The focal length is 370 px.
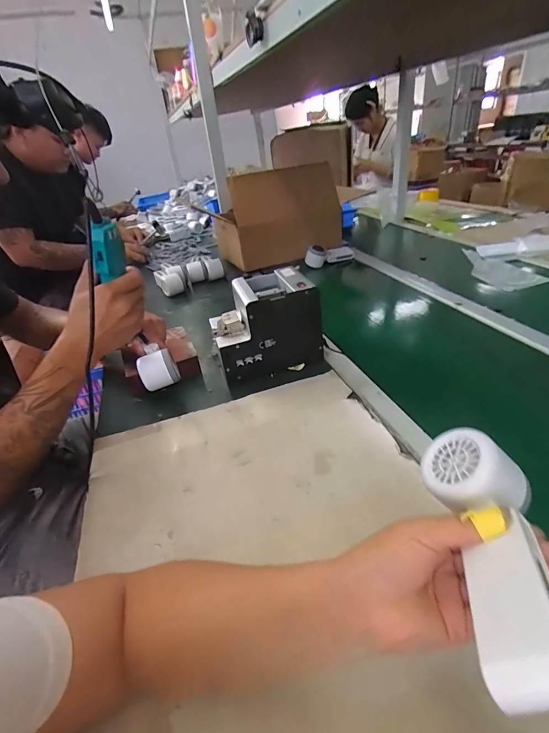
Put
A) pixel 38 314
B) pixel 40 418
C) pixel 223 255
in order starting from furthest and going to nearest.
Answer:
pixel 223 255, pixel 38 314, pixel 40 418

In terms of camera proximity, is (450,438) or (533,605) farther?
(450,438)

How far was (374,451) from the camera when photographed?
475mm

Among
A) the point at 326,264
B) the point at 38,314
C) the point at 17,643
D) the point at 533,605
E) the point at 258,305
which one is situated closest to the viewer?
the point at 533,605

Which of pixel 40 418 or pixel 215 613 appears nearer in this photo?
pixel 215 613

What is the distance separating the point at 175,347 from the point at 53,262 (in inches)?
31.57

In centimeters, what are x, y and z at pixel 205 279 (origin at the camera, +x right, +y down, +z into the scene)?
(-21.0, -26.6, 112.4)

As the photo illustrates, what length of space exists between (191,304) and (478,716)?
92.8 cm

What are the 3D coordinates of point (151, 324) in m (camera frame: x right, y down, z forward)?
(-0.216, -0.074, 0.644)

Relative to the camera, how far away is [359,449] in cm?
48.4

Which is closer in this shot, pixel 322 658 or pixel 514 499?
pixel 322 658

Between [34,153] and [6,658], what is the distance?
138.1 cm

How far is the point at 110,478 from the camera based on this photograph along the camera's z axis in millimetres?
492

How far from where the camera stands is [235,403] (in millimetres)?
598

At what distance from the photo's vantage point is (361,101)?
2.038 m

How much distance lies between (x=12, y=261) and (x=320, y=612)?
1348 millimetres

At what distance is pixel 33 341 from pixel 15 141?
73.6 centimetres

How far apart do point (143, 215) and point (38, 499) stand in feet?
5.702

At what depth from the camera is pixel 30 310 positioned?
752 millimetres

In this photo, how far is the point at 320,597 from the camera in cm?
22.8

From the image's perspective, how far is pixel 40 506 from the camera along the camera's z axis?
62.6cm

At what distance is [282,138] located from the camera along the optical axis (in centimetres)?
180.8

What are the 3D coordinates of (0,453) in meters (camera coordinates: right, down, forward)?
(-0.326, 0.103, 0.437)
